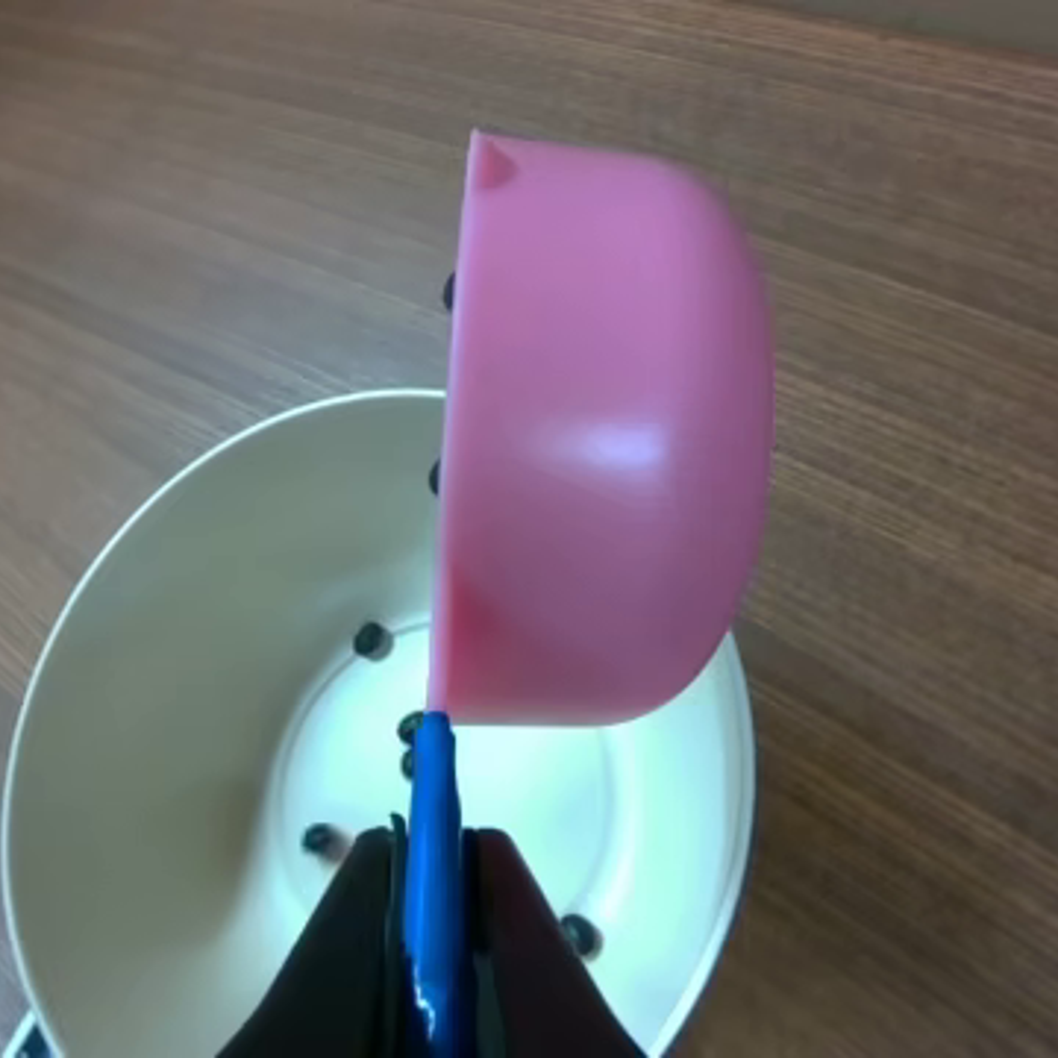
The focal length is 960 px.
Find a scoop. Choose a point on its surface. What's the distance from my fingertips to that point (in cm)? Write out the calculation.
Where the fingertips would meet: pixel (435, 877), depth: about 9.5 cm
Scoop: pixel (606, 445), depth: about 10.0 cm
Ahead = object depth - fingertip depth = 10.0 - 9.5 = 0.5 cm
Right of the fingertips: about 1.8 cm
Down from the fingertips: about -4.3 cm
Distance = sqrt(ahead^2 + right^2 + down^2) = sqrt(0.5^2 + 1.8^2 + (-4.3)^2) = 4.7 cm
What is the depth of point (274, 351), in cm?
38.7
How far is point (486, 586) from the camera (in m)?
0.104
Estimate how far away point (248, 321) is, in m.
0.400
